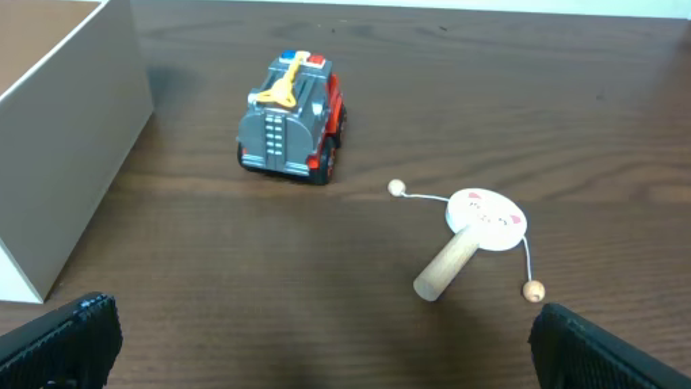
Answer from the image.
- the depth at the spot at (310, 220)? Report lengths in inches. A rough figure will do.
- About 11 inches from the camera.
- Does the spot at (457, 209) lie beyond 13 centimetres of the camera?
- Yes
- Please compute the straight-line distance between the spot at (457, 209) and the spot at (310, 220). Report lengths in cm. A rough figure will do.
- Around 9 centimetres, point to point.
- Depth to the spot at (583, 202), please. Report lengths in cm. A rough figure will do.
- 32 centimetres.
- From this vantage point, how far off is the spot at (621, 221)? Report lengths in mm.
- That's 306 millimetres.
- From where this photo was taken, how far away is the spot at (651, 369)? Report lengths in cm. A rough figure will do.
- The camera is 7 centimetres from the spot at (651, 369).
